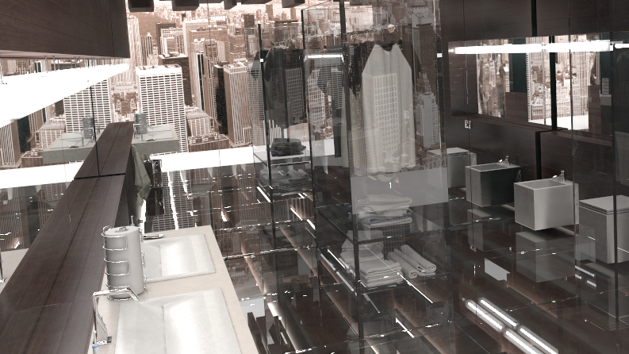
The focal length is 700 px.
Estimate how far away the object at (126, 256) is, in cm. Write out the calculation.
Opposite edges: (131, 224), (137, 295)
True size ≈ 27.1 cm
Size in the image = √((137 - 131)² + (295 - 224)²) = 71 px
Depth = focal length × true size / size in the image = 700 × 27.1 / 71 = 267.2 cm
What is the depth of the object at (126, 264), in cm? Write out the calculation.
Opposite edges: (131, 224), (137, 295)
True size ≈ 27.1 cm
Size in the image = √((137 - 131)² + (295 - 224)²) = 71 px
Depth = focal length × true size / size in the image = 700 × 27.1 / 71 = 267.2 cm
